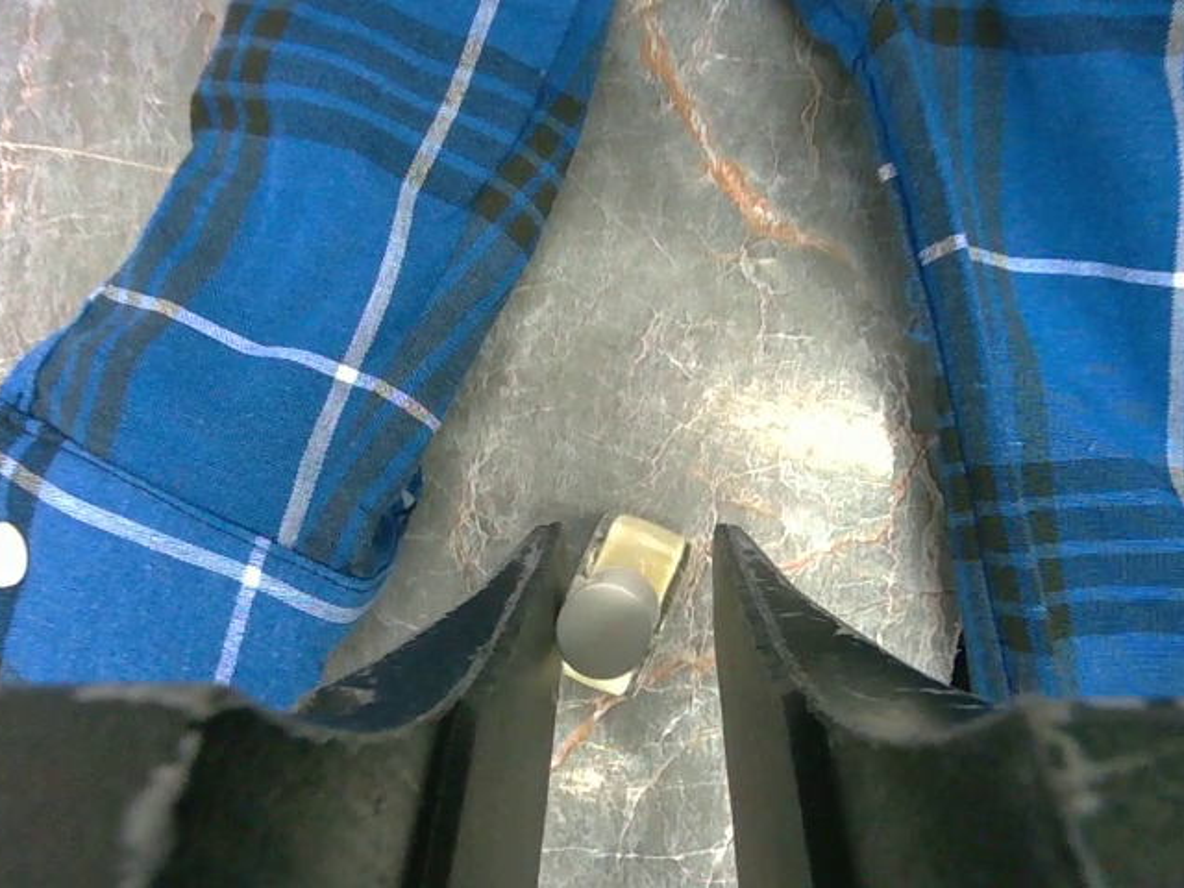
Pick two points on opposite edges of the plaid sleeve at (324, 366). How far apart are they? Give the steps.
True span ≈ 7.3 cm
Opposite edges: (117, 273), (439, 418)
Apparent span = √((439 − 117)² + (418 − 273)²) = 353 px
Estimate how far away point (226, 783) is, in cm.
3.4
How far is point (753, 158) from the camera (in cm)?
20.1
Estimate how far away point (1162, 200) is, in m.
0.15
